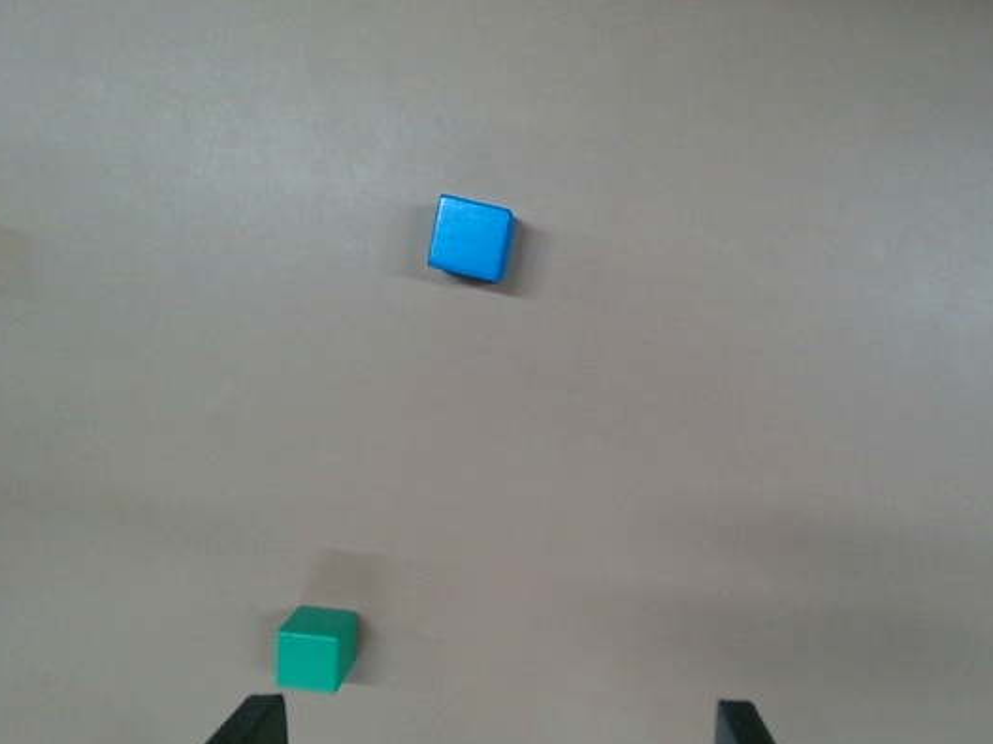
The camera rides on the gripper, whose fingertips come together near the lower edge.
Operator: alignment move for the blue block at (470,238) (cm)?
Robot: 4.6 centimetres left, 16.7 centimetres up
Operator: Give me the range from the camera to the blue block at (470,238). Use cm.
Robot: 50.1 centimetres
